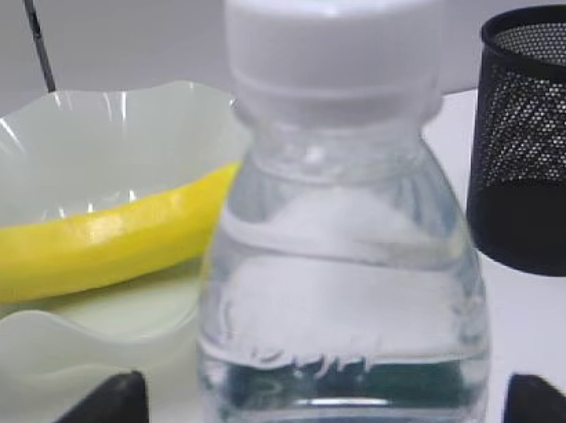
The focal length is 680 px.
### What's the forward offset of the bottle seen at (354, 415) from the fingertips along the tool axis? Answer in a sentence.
Along the tool axis, the bottle seen at (354, 415) sits beyond the tool tip by 0.7 centimeters.

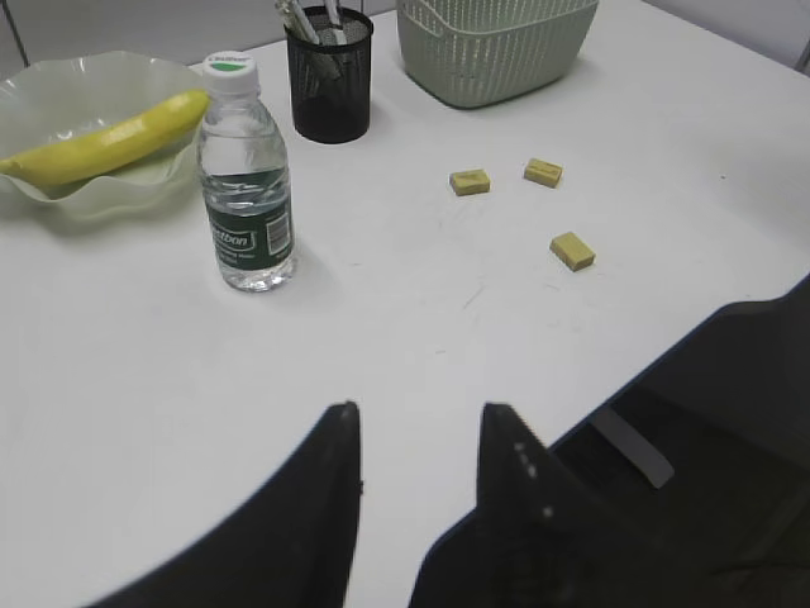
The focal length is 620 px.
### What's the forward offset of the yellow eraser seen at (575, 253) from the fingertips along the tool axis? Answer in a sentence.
Along the tool axis, the yellow eraser seen at (575, 253) sits beyond the tool tip by 38.6 centimeters.

